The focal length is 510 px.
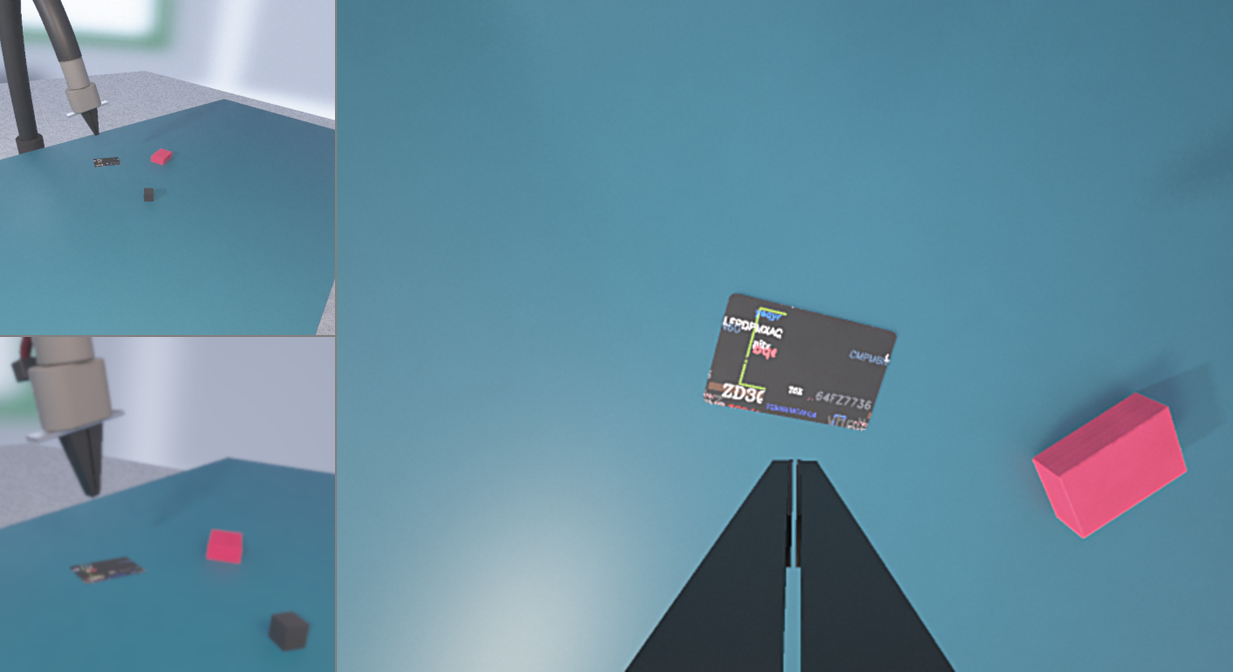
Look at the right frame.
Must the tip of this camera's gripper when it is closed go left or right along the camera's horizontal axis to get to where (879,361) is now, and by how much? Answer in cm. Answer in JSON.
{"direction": "right", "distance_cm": 4.4}

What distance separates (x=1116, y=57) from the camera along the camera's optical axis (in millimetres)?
242

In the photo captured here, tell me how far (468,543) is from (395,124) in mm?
180

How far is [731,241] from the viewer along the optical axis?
0.226 metres

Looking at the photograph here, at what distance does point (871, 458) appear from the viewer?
0.272 m

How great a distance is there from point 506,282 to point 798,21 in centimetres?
16.0

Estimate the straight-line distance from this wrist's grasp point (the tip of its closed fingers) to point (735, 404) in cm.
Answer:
10.5

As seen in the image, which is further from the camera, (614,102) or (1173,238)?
(1173,238)

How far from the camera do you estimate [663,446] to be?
9.64 inches

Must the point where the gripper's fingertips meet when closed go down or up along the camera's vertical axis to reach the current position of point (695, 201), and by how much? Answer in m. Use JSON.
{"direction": "up", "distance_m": 0.099}

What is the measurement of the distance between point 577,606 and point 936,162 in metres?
0.278

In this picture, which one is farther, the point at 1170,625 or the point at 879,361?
the point at 1170,625

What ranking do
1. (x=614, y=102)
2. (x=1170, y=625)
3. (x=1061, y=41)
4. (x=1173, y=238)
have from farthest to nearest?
(x=1170, y=625), (x=1173, y=238), (x=1061, y=41), (x=614, y=102)

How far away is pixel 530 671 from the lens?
26.1 cm

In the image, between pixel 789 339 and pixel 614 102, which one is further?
pixel 789 339

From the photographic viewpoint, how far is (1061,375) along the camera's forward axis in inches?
11.20

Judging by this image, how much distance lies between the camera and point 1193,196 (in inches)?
10.71

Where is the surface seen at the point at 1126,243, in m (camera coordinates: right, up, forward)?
(0.180, 0.048, 0.271)

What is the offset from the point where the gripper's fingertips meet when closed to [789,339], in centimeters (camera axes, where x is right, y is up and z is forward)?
(0.0, 4.0, 9.8)

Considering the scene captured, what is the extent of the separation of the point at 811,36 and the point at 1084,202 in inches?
6.21

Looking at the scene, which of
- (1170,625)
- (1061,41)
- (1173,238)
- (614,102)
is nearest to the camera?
(614,102)

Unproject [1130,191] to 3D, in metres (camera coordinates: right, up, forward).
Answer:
(0.176, 0.074, 0.263)

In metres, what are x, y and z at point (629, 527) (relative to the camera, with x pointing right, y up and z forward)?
(-0.076, -0.094, 0.252)

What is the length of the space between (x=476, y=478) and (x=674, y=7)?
0.705 feet

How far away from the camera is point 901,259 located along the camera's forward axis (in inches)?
9.68

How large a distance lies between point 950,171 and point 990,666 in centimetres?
31.0

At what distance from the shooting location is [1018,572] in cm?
31.6
